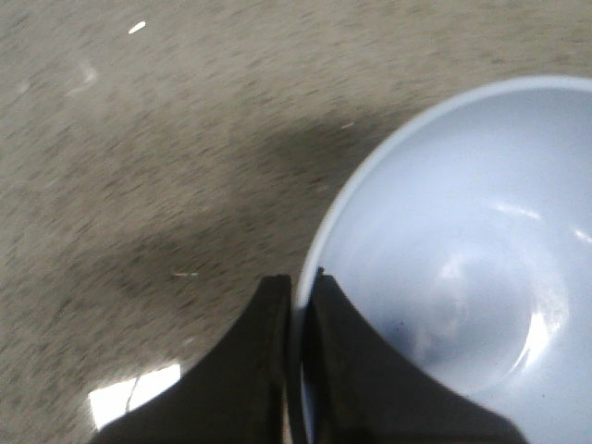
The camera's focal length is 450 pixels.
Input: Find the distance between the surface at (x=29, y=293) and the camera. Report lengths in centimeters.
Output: 21.2 cm
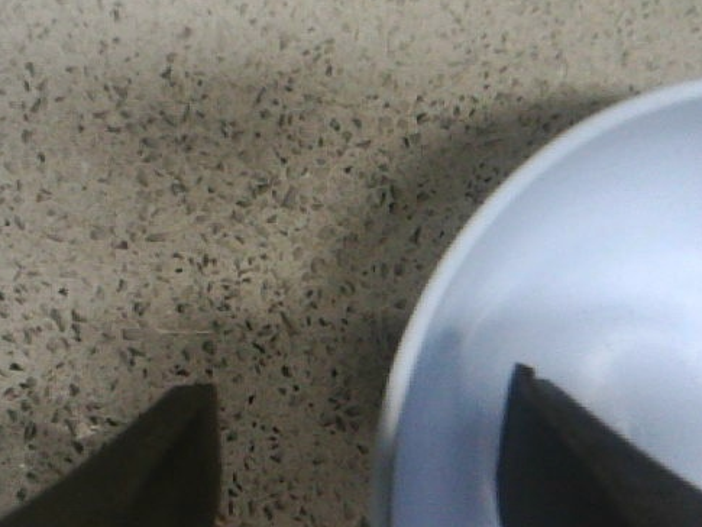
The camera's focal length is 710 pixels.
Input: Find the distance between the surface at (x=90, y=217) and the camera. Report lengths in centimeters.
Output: 15.3 cm
